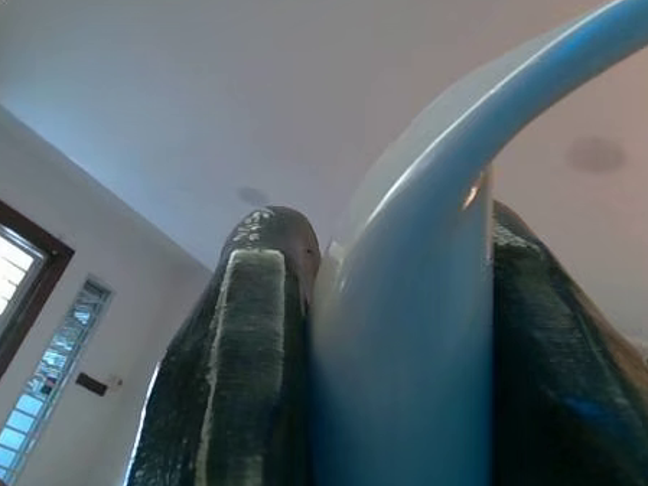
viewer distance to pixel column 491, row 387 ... 0.063 metres
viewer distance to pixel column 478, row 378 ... 0.063 metres
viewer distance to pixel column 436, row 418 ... 0.063 metres
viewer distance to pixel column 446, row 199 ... 0.063 metres
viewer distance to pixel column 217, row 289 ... 0.071 metres
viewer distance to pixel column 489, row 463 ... 0.064 metres
